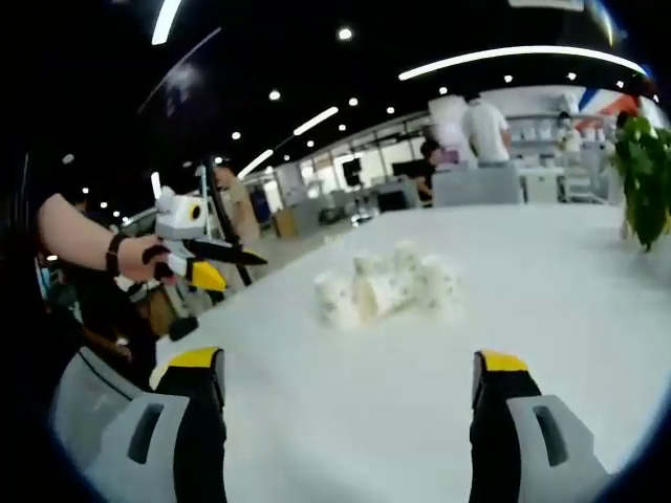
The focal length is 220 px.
which is nearer, point (255,160) or point (526,225)
=> Point (526,225)
Is it point (301,441) or point (473,204) that's farther from the camera?
=> Point (473,204)
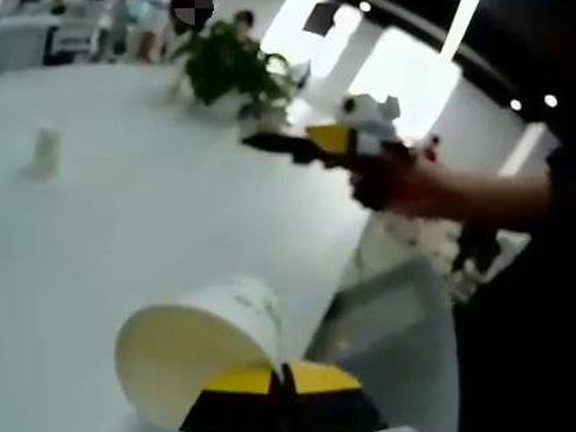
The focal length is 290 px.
which is nearer, point (403,247) or the potted green plant at pixel (231,65)
=> The potted green plant at pixel (231,65)
Is it point (56,213) or the white paper cup at pixel (196,346) that's farther from the camera?
=> Point (56,213)
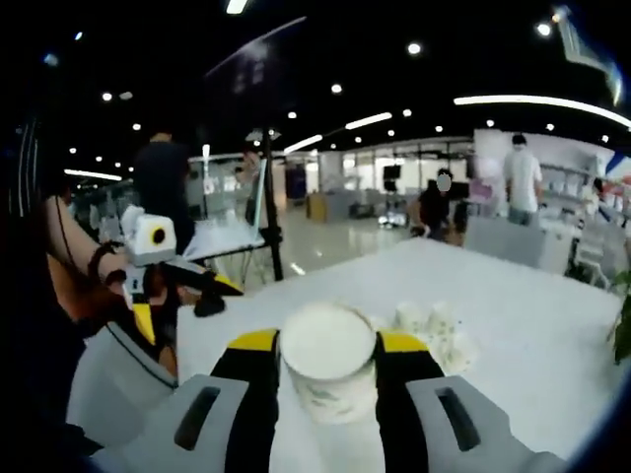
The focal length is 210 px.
which is nearer, the tripod pole at pixel (266,228) or point (345,179)
=> The tripod pole at pixel (266,228)
Is it point (372,117) or point (481,300) that's farther from the camera?
=> Point (372,117)
